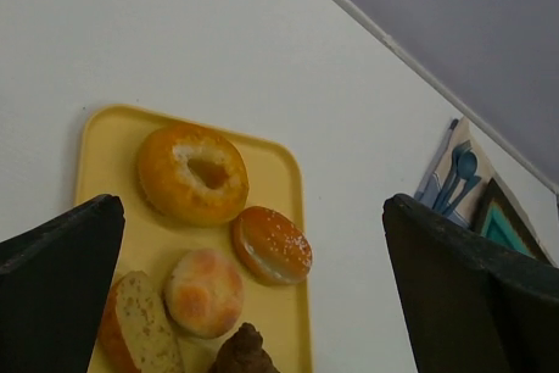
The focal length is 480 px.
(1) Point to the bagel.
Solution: (193, 172)
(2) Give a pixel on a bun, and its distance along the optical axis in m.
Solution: (270, 243), 0.40 m
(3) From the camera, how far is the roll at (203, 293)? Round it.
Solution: 0.35 m.
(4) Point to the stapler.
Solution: Can't see any stapler.
